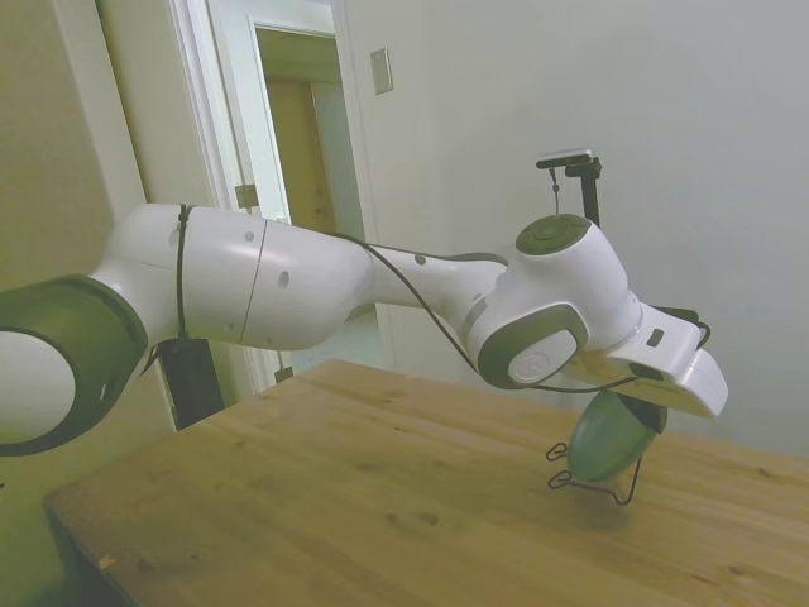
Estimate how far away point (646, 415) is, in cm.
61.1
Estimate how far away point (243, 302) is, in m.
0.37
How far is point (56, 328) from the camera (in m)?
0.30
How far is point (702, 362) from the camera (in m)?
0.49
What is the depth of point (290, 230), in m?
0.40
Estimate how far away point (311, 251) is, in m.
0.40
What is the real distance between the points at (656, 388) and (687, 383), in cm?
5.3
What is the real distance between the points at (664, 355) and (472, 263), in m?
0.21
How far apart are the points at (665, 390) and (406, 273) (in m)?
0.30
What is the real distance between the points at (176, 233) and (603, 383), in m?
0.49
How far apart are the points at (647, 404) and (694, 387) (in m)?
0.11
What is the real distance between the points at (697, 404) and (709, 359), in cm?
4.7
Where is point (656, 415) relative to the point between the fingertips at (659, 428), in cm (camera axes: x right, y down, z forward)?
-2.4, -2.6, -4.1
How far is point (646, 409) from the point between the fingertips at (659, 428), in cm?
6.6
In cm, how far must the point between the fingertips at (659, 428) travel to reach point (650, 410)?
6.6
